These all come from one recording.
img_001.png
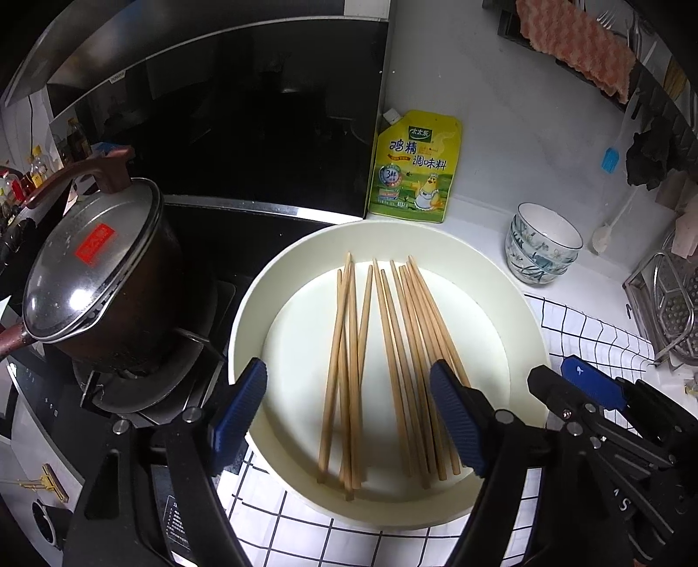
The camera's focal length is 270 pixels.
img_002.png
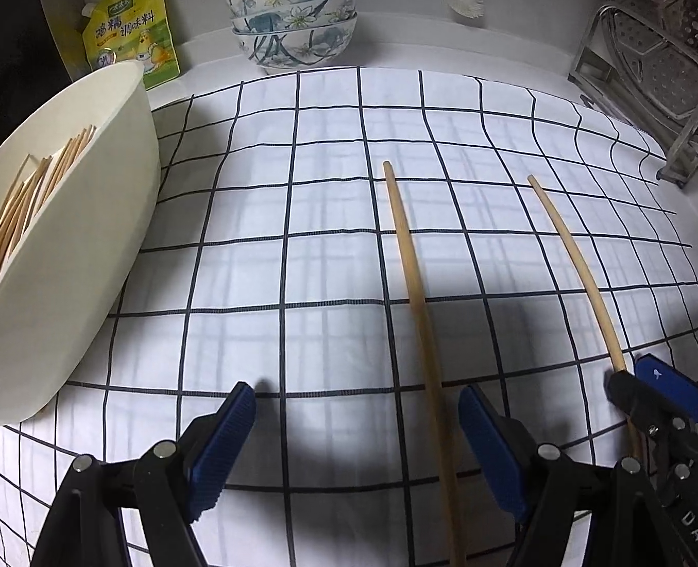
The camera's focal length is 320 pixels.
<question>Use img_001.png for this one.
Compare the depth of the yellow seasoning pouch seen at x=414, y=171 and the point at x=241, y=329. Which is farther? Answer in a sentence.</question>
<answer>The yellow seasoning pouch seen at x=414, y=171 is further.</answer>
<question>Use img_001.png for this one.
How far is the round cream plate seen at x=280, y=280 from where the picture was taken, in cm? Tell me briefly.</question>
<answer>25.7 cm.</answer>
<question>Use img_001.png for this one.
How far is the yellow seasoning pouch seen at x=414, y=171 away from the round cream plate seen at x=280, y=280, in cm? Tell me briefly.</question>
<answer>About 26.6 cm, straight-line.</answer>
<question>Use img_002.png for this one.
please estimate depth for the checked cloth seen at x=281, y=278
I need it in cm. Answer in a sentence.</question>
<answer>It's roughly 14.6 cm from the lens.</answer>
